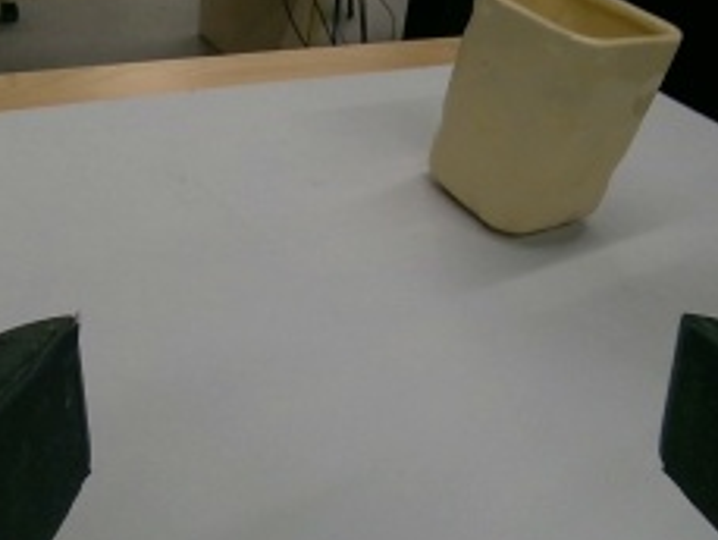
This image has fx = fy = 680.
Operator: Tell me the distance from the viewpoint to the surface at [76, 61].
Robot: Roughly 177.5 centimetres from the viewpoint.
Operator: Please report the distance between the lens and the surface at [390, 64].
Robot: Maybe 59.2 centimetres.
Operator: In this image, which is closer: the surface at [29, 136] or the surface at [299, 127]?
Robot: Going with the surface at [29, 136].
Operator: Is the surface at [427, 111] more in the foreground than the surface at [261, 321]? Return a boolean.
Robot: false
